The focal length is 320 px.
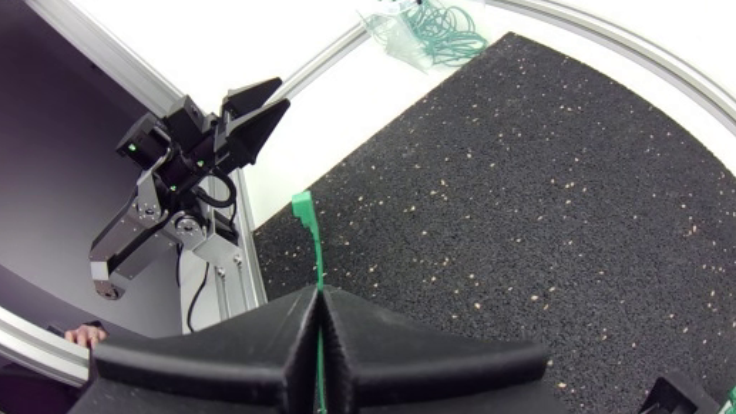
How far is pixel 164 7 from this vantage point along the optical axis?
522 millimetres

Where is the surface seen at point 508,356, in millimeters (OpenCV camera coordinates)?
(22, 22, 42)

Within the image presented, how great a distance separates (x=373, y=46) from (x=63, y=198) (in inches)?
61.66

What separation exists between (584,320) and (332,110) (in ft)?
1.878

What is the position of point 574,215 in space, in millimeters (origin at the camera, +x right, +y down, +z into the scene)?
(222, 9, 295)

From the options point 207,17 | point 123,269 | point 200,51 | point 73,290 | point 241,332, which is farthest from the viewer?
point 73,290

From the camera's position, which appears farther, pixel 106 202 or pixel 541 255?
pixel 106 202

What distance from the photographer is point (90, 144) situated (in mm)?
1409

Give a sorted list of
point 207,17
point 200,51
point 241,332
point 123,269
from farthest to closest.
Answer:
1. point 200,51
2. point 207,17
3. point 123,269
4. point 241,332

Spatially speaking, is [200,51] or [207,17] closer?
[207,17]

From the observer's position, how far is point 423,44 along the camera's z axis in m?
0.460

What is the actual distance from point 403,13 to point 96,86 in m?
2.627

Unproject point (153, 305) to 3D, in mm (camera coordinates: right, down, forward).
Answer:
(-1064, 504, 1311)

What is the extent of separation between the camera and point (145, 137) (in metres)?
0.310

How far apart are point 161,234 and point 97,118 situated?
6.767 feet

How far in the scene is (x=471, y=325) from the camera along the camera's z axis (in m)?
0.296

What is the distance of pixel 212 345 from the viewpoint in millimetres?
44

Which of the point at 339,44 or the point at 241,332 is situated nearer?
the point at 241,332

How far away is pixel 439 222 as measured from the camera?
1.234ft

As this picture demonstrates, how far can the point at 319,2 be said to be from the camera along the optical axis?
2.228 ft

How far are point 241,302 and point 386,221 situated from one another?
0.790ft

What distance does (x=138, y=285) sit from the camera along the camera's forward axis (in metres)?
1.287

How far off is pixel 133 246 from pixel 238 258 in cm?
17.0
